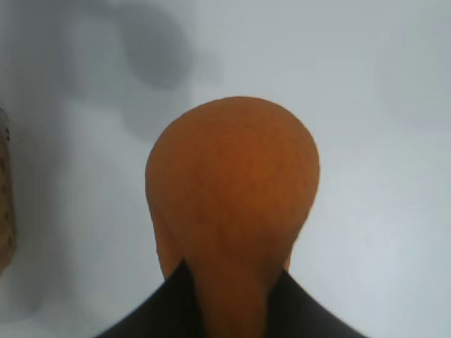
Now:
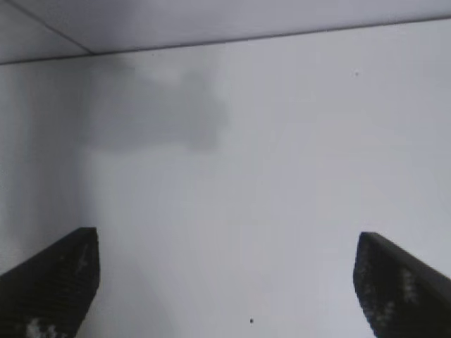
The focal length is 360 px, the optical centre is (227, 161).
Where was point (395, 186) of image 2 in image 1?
[424, 147]
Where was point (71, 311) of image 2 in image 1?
on the gripper
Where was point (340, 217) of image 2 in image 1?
[370, 172]
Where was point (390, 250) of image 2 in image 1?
on the gripper
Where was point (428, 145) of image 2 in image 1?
out of view
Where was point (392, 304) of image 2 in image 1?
on the gripper
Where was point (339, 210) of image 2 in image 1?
[369, 165]
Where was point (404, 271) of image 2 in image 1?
on the gripper
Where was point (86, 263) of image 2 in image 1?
on the gripper
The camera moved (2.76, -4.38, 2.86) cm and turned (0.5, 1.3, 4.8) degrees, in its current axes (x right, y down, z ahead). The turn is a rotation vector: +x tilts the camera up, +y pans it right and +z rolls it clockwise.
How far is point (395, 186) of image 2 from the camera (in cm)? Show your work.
Same point in image 1: (424, 147)
Lens distortion: small
With the camera's turn undone = (424, 147) rotated by (-0.5, -1.3, -4.8) degrees = (412, 134)
Shift in y = 134 − 186 = -52 px
Pixels from centre = 134 − 161 = -27 px
Depth = (focal length × move down − pixels from centre × move ahead) / shift = (360 × (-4.38) − (-27) × 2.86) / (-52) = (-1576.8 − (-77.22)) / (-52) = -1499.58 / (-52) = 28.8 cm
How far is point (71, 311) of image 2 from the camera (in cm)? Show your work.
Same point in image 1: it moves with the camera, so can't triangulate
Depth ≈ 10.2 cm
